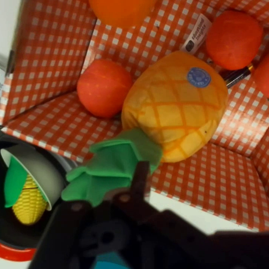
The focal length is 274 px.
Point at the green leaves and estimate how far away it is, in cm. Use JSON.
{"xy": [108, 168], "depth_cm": 18.9}
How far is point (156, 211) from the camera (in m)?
0.103
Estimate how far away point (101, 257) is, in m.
0.360
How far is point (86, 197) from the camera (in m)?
0.182
